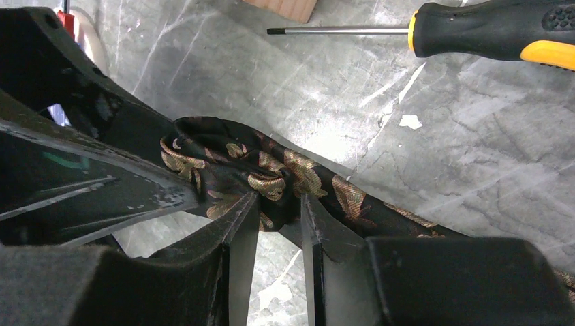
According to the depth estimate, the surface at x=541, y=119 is 9.8 centimetres from the camera.
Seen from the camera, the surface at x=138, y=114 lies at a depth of 17.1 centimetres.
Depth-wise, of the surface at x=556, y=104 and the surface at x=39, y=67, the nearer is the surface at x=556, y=104.
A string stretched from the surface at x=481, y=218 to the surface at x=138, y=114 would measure 17.9 centimetres.
